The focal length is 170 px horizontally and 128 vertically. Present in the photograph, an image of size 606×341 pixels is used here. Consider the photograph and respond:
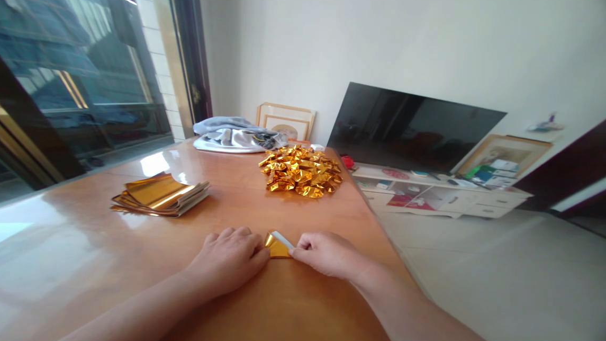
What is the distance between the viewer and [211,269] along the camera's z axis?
0.20m

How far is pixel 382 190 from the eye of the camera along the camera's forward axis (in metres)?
1.54

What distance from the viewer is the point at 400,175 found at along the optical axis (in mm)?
1560

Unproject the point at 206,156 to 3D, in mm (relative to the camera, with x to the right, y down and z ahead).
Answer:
(-855, -156, 1523)

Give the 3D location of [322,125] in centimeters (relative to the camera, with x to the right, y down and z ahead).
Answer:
(16.7, -49.6, 146.8)

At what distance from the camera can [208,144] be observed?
2.671 feet

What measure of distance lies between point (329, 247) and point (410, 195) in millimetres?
2007

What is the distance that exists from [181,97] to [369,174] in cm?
154.0

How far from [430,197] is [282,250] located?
198.6 cm

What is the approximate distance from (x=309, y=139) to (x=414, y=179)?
106.5cm

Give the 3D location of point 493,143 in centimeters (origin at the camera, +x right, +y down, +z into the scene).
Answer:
(190.1, -34.5, 171.4)

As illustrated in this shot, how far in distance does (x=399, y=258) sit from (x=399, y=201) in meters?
1.61

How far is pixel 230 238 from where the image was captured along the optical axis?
27.1cm

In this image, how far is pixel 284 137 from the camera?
43.57 inches

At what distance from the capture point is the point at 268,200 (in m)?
0.49

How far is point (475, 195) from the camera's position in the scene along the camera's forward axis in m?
1.64

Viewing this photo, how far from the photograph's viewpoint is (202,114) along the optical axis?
128.4cm

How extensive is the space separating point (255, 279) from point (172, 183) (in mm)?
376
